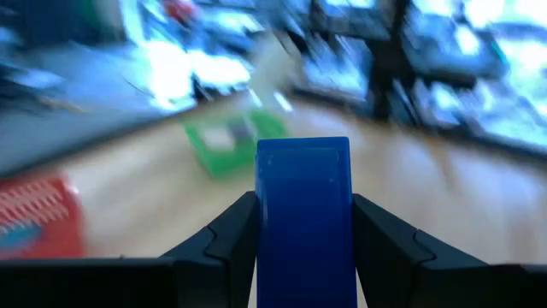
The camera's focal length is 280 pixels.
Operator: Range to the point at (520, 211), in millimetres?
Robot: around 426 mm
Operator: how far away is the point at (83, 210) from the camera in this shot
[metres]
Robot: around 0.358 m
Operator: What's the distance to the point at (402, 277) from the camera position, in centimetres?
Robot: around 6.3 cm
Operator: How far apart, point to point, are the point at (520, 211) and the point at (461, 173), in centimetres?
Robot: around 10.6 cm
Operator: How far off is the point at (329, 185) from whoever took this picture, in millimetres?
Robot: around 97 mm
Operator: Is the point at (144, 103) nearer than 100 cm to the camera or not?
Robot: nope
